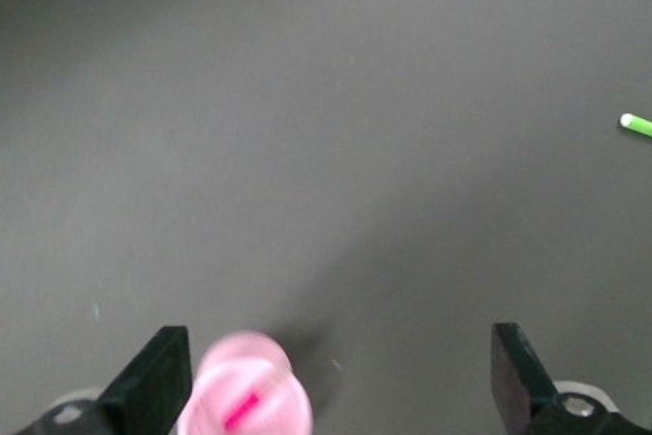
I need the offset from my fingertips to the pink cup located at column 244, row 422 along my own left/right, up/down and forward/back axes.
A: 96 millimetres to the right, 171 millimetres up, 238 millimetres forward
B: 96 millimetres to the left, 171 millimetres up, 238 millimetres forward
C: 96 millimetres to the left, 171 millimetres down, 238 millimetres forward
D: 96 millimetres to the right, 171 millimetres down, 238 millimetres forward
C
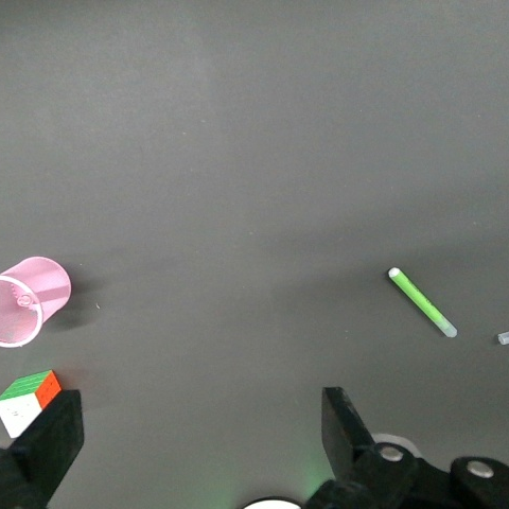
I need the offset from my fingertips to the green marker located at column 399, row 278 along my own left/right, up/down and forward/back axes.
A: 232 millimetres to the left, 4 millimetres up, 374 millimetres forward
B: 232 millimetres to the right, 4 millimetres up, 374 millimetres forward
B
